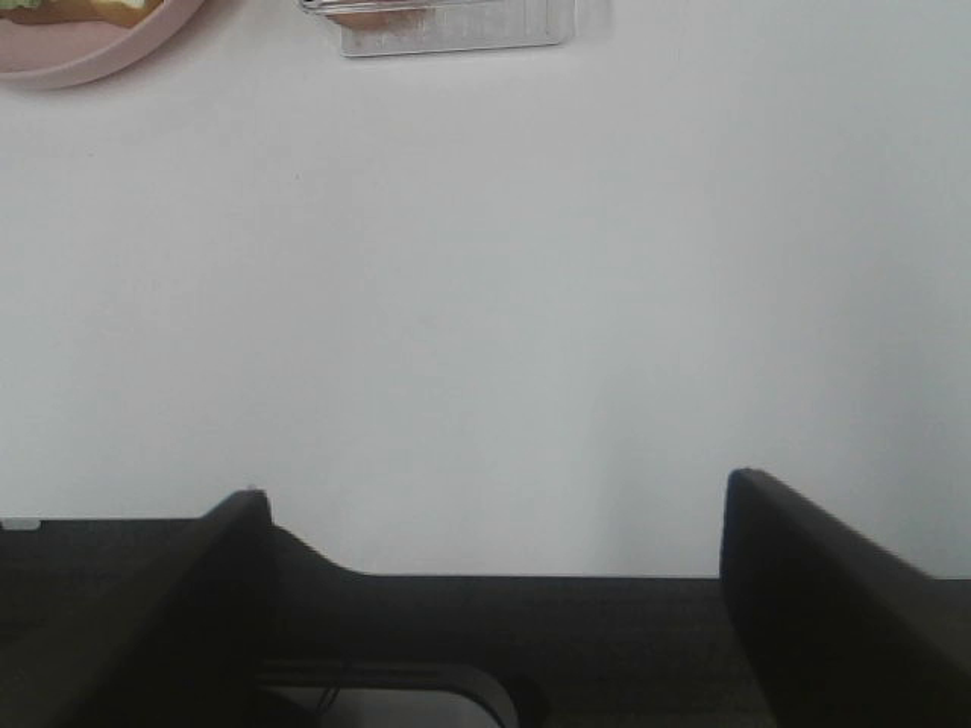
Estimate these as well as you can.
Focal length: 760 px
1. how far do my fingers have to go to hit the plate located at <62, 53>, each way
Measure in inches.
8.5 inches to the left, 2.6 inches up, 13.1 inches forward
